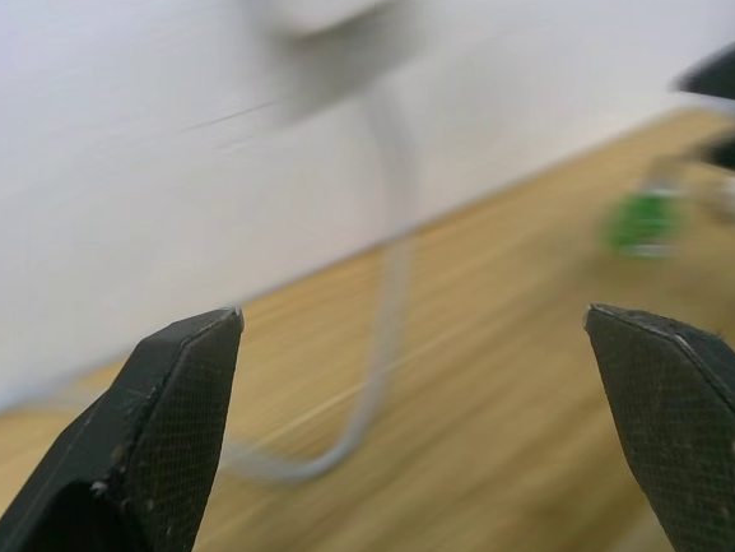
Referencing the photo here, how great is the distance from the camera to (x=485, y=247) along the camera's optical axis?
1.244 feet

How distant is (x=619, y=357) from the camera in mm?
89

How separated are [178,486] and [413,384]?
0.224 metres

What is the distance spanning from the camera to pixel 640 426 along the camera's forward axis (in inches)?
3.23

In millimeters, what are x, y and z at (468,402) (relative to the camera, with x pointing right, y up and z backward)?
(56, -70, -277)

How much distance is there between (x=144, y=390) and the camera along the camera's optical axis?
0.066 m

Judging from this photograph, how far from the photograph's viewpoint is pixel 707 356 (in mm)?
70

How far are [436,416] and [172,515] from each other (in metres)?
0.217

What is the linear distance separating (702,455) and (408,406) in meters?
0.214

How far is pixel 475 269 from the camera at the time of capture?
14.22 inches

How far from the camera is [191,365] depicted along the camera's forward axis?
75mm

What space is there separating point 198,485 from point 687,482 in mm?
72

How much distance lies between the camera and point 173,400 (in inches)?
2.70

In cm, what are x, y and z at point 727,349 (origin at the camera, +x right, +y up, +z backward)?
(5.2, -1.1, -7.1)

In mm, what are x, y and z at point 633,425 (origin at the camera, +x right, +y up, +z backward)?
(46, -25, -84)

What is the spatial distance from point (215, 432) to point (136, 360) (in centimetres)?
2.0

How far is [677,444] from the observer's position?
7.2 cm
